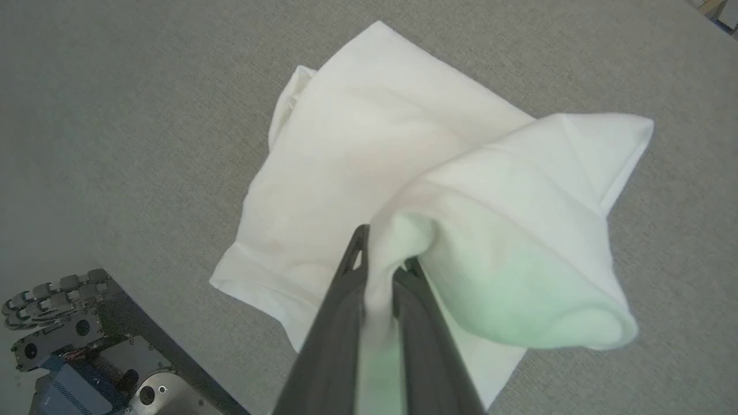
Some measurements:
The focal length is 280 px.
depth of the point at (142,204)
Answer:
208mm
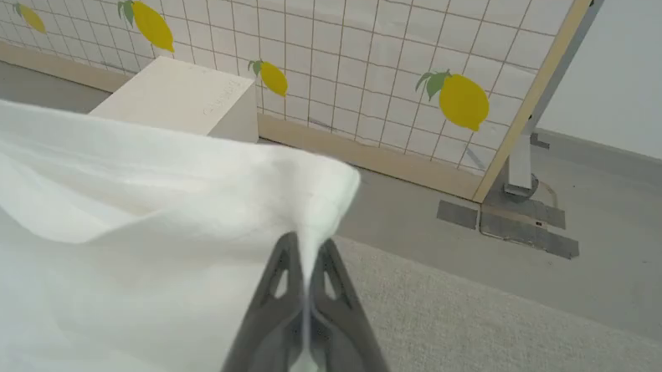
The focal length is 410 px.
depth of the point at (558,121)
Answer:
865mm
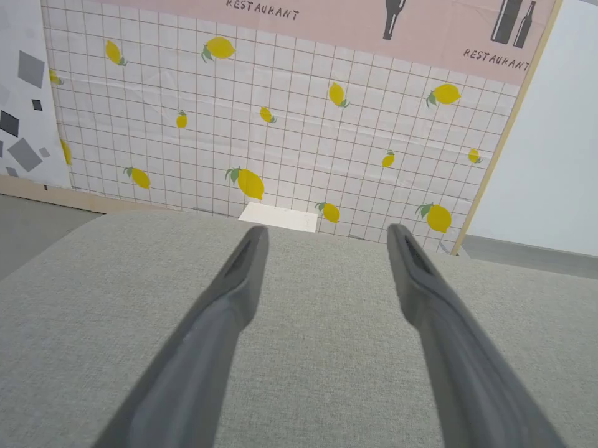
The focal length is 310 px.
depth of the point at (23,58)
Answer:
834mm
